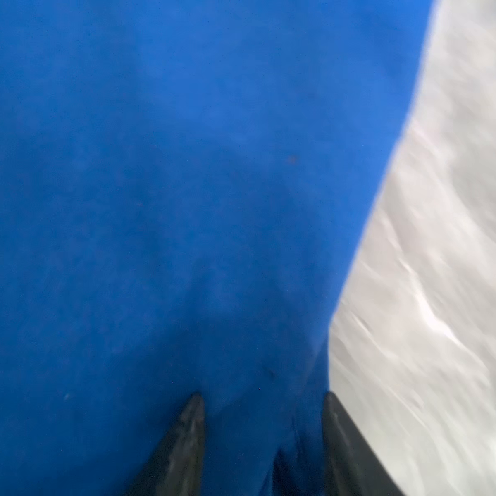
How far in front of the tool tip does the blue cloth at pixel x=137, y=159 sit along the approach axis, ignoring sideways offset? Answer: roughly 3 cm
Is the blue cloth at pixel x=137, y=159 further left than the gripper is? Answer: yep
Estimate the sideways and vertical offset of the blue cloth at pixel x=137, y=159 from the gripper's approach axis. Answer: 4 cm left; 7 cm up
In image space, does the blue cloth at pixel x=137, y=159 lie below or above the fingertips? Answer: above
